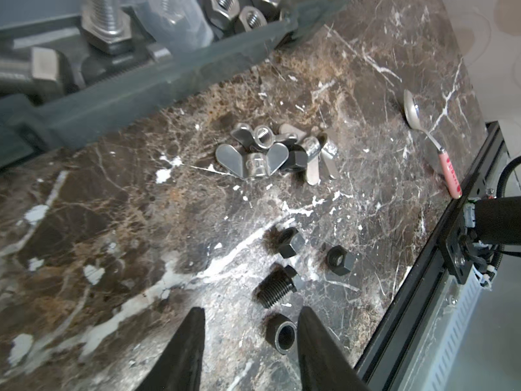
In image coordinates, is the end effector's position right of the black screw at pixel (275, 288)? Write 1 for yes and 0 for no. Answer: 0
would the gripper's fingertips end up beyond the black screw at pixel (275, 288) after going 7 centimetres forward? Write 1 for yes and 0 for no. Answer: 1
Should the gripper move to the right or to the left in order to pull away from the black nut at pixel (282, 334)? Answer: left
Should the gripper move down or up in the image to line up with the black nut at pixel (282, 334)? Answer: down
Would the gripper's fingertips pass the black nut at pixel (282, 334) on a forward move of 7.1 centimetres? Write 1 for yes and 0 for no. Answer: 1
